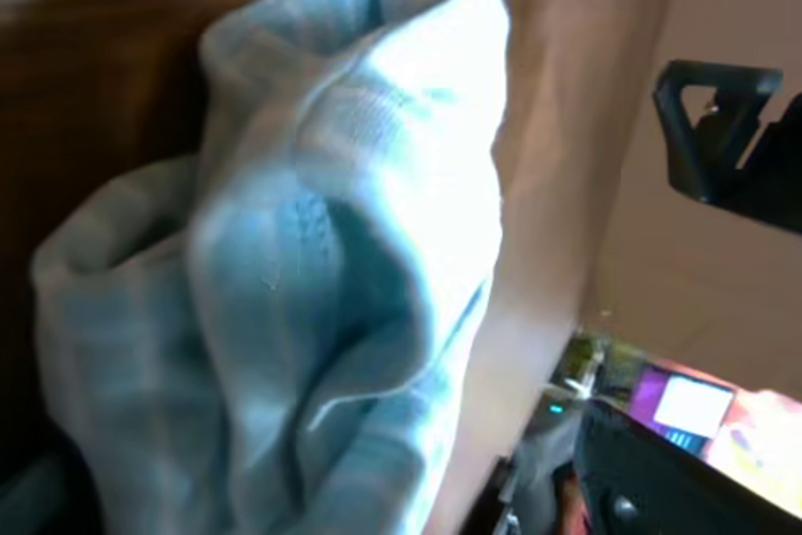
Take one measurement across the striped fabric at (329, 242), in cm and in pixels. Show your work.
True size ≈ 6.3 cm
Opposite edges: (52, 234), (499, 248)
Size in the image = √((499 - 52)² + (248 - 234)²) = 447 px
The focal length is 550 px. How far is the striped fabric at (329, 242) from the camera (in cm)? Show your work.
Distance from the camera = focal length × true size / size in the image = 550 × 6.3 / 447 = 7.8 cm
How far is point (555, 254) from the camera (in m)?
0.458
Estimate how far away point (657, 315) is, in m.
0.746
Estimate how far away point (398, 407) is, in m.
0.079
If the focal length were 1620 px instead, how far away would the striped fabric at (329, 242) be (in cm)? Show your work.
Distance from the camera = focal length × true size / size in the image = 1620 × 6.3 / 447 = 22.8 cm
